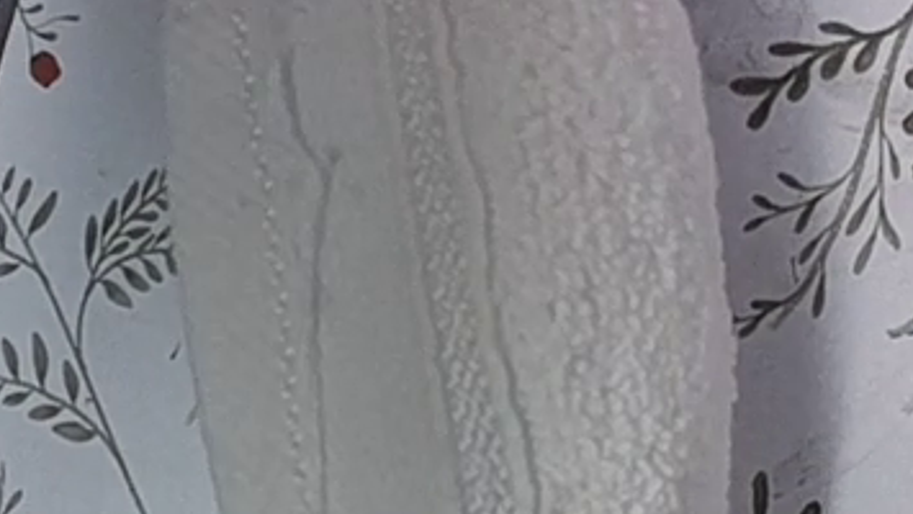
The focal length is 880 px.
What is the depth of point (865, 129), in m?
0.116
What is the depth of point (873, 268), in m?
0.113
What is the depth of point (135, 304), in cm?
13.4
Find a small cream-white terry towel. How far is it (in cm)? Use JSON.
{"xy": [443, 163], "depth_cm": 7.1}
